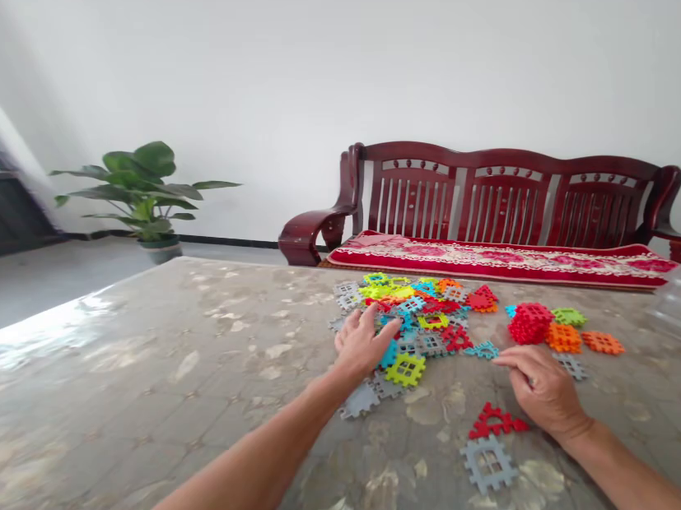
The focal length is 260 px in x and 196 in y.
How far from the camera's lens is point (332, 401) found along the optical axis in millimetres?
316

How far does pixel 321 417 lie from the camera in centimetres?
30.6

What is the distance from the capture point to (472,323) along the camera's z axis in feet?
1.568

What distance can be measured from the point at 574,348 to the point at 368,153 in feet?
4.455

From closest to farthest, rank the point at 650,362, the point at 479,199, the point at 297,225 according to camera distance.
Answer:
the point at 650,362 → the point at 297,225 → the point at 479,199

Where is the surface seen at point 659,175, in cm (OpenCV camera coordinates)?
(155.2, -53.3, 83.3)

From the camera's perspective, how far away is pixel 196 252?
2045 mm

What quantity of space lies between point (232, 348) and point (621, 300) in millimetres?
837

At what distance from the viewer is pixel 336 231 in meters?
1.318

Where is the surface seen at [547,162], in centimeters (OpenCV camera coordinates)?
(100.2, -62.4, 102.1)

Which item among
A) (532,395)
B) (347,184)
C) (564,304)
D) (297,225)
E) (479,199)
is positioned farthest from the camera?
(347,184)

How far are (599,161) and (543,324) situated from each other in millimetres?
1325

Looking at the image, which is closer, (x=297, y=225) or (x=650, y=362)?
(x=650, y=362)

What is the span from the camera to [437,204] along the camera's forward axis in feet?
4.267

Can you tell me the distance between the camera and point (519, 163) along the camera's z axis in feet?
3.524

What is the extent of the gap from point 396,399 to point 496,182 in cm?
131.2

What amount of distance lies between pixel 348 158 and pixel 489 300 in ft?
3.803

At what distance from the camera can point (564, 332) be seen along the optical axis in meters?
0.380

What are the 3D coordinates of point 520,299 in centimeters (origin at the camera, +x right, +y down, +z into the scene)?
(42.1, 14.8, 53.6)

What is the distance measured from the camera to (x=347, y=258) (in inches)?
42.77

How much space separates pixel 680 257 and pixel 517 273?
87.3 cm

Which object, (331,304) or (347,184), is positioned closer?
(331,304)

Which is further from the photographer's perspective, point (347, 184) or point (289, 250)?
point (347, 184)
